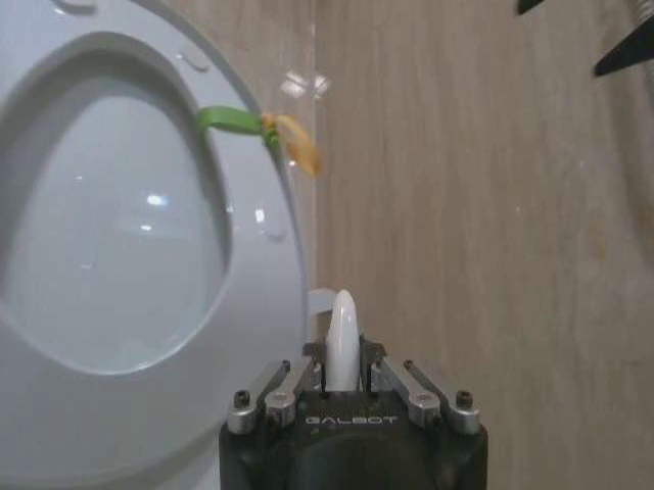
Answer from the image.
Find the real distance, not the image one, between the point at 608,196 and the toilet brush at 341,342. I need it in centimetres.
42.7 centimetres.
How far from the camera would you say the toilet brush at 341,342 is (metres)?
0.191 metres.
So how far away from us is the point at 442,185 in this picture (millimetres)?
617 millimetres.
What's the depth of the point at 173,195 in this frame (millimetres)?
408 millimetres.
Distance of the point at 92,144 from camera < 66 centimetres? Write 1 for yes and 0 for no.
1
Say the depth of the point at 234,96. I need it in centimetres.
46.8 centimetres.
